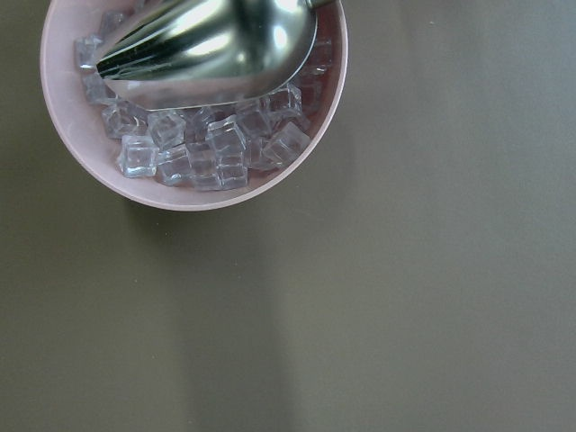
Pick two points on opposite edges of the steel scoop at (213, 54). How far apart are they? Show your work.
Actual size ≈ 14.6 cm
Endpoints: (99, 54), (308, 54)
Apparent size = 308 − 99 = 209 px
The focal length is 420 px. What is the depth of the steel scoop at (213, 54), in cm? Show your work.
Distance = focal length × actual size / apparent size = 420 × 14.6 / 209 = 29.3 cm
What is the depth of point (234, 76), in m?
0.27
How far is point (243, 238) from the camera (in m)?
0.36
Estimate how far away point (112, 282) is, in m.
0.37
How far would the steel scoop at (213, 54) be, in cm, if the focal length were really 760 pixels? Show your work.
Distance = focal length × actual size / apparent size = 760 × 14.6 / 209 = 53.1 cm
